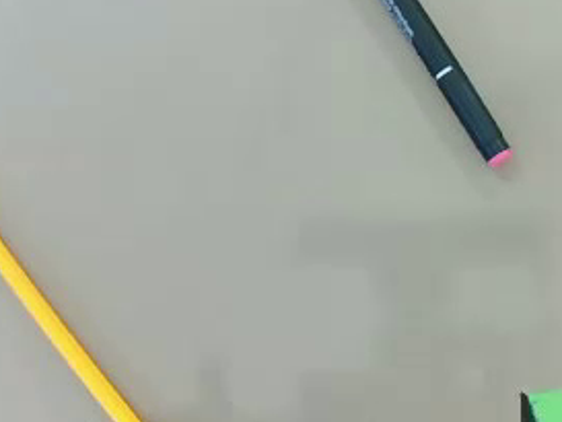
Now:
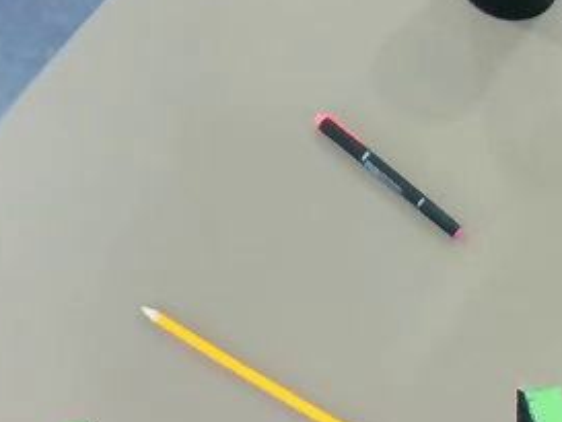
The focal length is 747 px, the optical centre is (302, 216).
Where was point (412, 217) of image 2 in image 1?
[422, 95]
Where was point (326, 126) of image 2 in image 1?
out of view
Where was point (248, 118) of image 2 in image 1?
out of view
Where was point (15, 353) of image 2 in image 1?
out of view
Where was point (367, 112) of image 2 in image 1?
out of view
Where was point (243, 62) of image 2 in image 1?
out of view
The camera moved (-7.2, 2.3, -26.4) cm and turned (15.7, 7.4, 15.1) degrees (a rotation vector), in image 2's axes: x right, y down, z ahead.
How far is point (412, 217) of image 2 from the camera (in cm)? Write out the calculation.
Same point in image 1: (422, 95)
Lens distortion: small
Without the rotation = (422, 95) rotated by (-15.7, -7.4, -15.1) degrees = (316, 285)
Parallax in x = 316 - 412 = -96 px
Pixels from centre = 316 - 302 = 14 px
Depth = (focal length * move right - pixels from centre * move ahead) / parallax = (747 * (-7.2) - 14 * (-26.4)) / (-96) = (-5378.4 - (-369.6)) / (-96) = -5008.8 / (-96) = 52.2 cm
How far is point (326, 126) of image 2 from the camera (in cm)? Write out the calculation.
Same point in image 1: out of view, so can't triangulate
Depth by eye ≈ 54.3 cm
